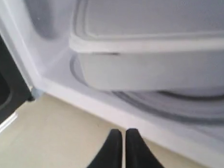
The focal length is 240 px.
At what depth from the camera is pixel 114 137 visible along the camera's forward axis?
4.07 inches

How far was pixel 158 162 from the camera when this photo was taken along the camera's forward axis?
0.278ft

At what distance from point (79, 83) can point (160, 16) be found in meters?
0.113

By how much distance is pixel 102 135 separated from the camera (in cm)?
27.4

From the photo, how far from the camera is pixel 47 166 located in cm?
25.6

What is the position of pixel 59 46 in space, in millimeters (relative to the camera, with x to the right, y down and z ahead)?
(-63, -44, 288)

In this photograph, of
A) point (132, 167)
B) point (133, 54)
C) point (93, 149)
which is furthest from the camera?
point (93, 149)

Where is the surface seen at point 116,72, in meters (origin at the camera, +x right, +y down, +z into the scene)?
(0.004, -0.010, 0.204)

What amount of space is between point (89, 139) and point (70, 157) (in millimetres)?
28

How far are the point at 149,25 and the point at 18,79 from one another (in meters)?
0.163

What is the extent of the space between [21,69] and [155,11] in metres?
0.159

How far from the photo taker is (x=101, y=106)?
24.5cm

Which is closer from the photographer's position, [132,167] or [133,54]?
[132,167]

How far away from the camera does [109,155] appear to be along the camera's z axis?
0.089m

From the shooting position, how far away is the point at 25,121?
0.301 m

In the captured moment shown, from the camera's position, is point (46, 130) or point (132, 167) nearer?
point (132, 167)

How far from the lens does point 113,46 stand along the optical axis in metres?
0.180

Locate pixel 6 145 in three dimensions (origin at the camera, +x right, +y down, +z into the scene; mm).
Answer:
(-120, 70, 281)

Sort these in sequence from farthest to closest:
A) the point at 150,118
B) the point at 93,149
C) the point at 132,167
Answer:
the point at 93,149 > the point at 150,118 > the point at 132,167

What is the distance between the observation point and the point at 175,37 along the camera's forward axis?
0.178m

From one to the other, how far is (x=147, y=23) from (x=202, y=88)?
3.53 inches

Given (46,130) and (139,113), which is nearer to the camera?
(139,113)

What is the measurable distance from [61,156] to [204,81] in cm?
16.8
